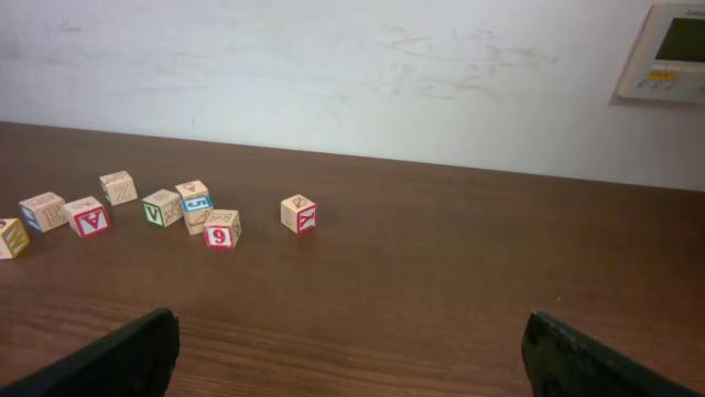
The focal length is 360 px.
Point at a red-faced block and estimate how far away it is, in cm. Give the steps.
Pixel: (297, 213)
Edges: (298, 194), (298, 233)
Size in pixels = 233 - 194 = 39 px
Physical size ≈ 4.6 cm
Depth = focal length × physical size / size in pixels = 360 × 4.6 / 39 = 42.5 cm
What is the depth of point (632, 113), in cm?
55.2
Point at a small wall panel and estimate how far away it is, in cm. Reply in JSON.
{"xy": [670, 50], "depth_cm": 49.6}
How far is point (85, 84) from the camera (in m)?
0.63
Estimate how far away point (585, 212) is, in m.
0.52
